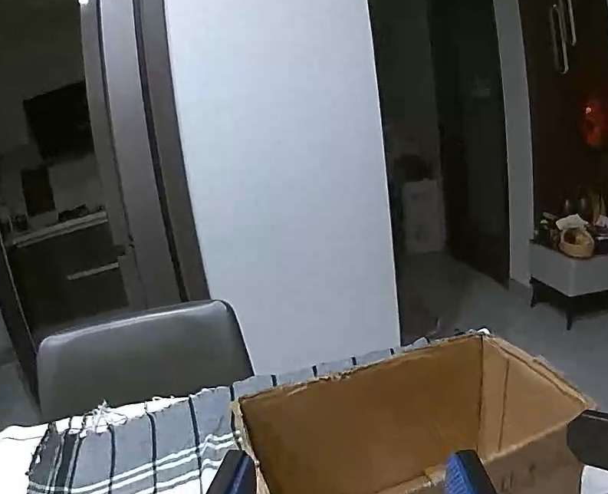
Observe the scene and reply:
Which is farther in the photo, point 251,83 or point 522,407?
point 251,83

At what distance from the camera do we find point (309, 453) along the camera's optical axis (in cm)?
37.6

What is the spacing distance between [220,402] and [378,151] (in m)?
1.010

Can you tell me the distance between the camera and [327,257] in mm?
1486

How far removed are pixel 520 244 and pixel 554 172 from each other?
497 mm

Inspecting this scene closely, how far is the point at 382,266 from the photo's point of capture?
1.525 meters

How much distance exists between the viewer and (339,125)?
1396 mm

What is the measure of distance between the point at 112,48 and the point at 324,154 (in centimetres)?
81.1

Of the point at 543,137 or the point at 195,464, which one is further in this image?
the point at 543,137

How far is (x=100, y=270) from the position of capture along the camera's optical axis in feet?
10.662

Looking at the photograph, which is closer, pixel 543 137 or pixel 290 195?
pixel 290 195

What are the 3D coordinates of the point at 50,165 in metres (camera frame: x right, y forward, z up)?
(-2.010, 3.347, 0.732)

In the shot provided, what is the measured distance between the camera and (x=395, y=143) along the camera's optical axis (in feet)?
12.351

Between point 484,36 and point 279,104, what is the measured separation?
6.279ft

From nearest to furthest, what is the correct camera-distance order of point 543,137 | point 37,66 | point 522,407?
point 522,407 → point 543,137 → point 37,66

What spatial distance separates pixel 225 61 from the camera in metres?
1.300

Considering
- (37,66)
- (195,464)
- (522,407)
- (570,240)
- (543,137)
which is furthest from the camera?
(37,66)

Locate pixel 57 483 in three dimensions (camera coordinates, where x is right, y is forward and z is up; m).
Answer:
(-0.330, 0.493, -0.284)

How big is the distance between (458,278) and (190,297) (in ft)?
7.179

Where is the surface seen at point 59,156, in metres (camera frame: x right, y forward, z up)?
(-1.918, 3.335, 0.786)

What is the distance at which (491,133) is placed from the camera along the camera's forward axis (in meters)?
2.752

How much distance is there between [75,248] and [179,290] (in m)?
2.127

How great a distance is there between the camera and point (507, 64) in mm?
2408
